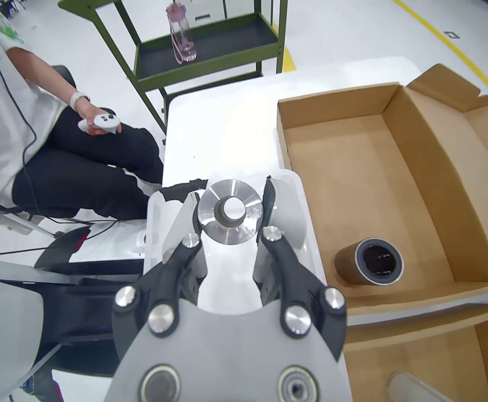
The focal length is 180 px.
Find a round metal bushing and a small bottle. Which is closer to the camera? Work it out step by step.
Round metal bushing: at (297, 385), depth: about 4.4 cm
Small bottle: at (183, 46), depth: about 80.3 cm
Comparison: 4.4 < 80.3
Closer to the camera: round metal bushing
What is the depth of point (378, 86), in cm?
28.6
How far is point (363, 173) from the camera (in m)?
0.30
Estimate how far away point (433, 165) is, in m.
0.24
